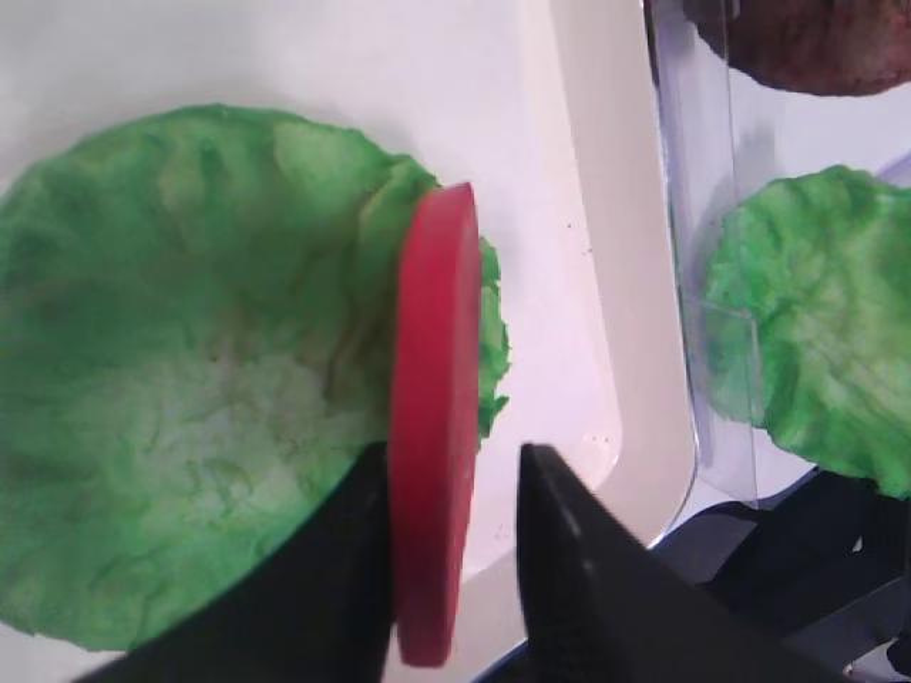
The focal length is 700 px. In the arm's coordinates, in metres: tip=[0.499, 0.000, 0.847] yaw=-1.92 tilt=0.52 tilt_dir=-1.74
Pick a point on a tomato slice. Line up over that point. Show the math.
Tomato slice: pixel (434, 429)
Going straight down, the gripper lands at: (362, 385)
Error right in the image ≈ -0.016 m, after correcting for the viewing angle (in raw pixels, the point is right of the landing spot)
Error up in the image ≈ 0.022 m, after correcting for the viewing angle (in raw pixels, the point is below the landing spot)
Image right, in the arm's axes = (cos(yaw), sin(yaw)) = (cos(-1.92), sin(-1.92)) = (-0.342, -0.940)
Image up, in the arm's axes = (-sin(yaw), cos(yaw)) = (0.940, -0.342)
Move = error right * image right + error up * image up = -0.016 * (-0.342, -0.940) + 0.022 * (0.940, -0.342) = (0.026, 0.008) m
New position = tip + move = (0.499, 0.000) + (0.026, 0.008) = (0.525, 0.008) m
Length of the move = sqrt(0.026^2 + 0.008^2) = 0.027 m
Lined up to begin with (within 0.02 m)? 0.027 >= 0.02, so no
